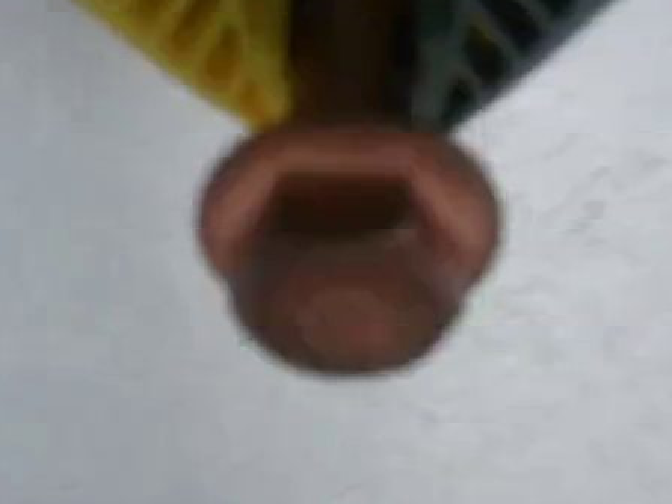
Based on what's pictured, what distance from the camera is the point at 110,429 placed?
0.314 m

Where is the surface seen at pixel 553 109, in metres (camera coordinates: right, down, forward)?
(0.091, -0.060, 0.287)

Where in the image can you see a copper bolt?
[348, 263]

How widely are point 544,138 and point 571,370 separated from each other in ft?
0.320

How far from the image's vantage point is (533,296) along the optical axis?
0.283 metres

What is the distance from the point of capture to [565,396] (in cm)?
27.6

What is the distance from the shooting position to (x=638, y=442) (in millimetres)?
270

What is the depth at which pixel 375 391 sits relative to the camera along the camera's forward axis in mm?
292

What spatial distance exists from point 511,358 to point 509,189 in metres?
0.071

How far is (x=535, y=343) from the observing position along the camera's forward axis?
28.1cm

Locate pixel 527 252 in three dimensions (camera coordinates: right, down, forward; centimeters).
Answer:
(8.1, 0.0, 28.5)

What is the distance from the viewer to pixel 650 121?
0.279 metres

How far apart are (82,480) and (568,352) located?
0.728 feet

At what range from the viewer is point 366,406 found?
11.49 inches

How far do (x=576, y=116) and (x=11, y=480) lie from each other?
299mm
